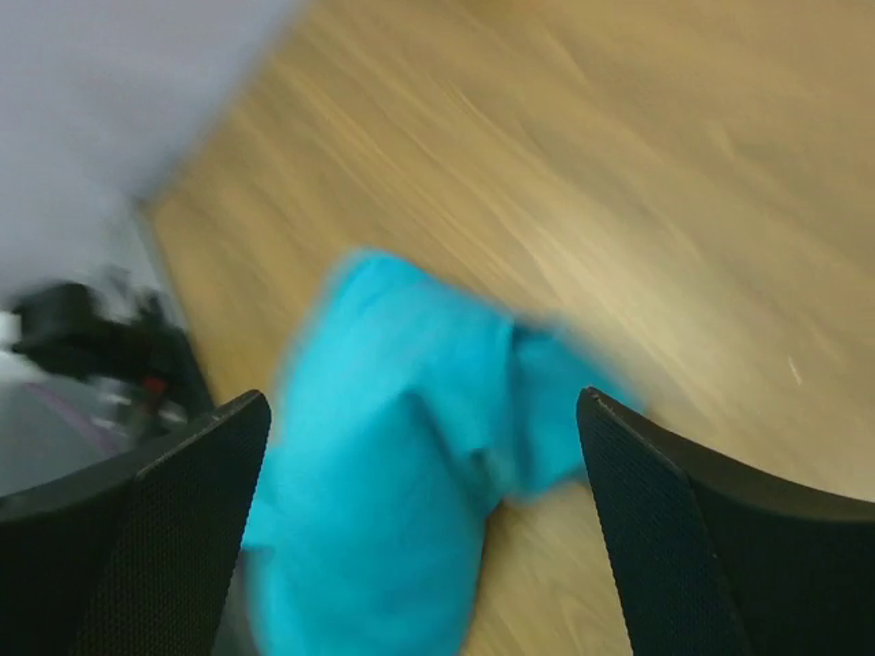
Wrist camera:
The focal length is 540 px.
(1) Would a 2 in advance of the TCP along its approach vector fall short of the teal cloth seen at (x=427, y=403)?
Solution: yes
